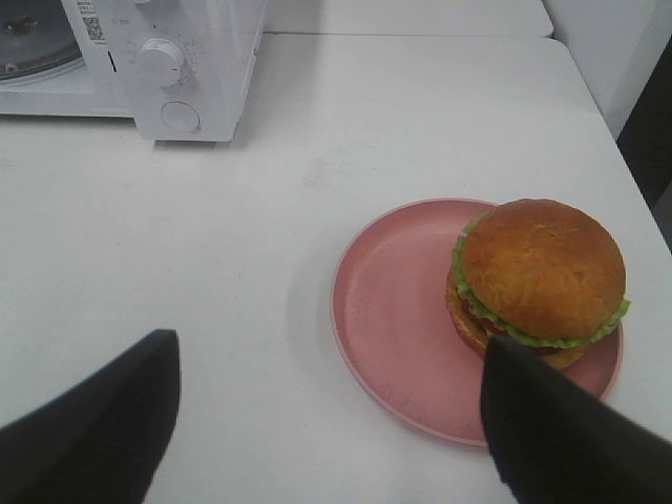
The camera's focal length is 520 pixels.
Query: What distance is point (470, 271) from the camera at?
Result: ~34.3 cm.
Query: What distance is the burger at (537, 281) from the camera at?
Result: ~31.3 cm.
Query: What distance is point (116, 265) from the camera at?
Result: ~44.1 cm.
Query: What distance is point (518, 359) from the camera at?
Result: ~10.6 cm.
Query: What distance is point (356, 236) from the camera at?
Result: ~42.2 cm.
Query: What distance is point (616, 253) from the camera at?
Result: ~32.3 cm.
